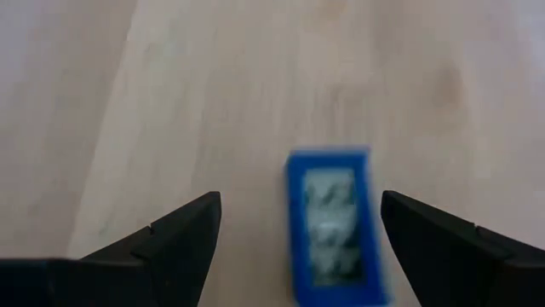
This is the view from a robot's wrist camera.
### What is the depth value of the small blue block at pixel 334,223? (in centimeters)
11.8

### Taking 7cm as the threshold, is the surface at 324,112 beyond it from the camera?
yes

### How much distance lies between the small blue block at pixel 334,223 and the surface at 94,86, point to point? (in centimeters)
14.0

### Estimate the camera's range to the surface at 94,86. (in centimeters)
14.5

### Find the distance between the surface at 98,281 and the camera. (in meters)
0.044

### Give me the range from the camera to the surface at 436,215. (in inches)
3.1

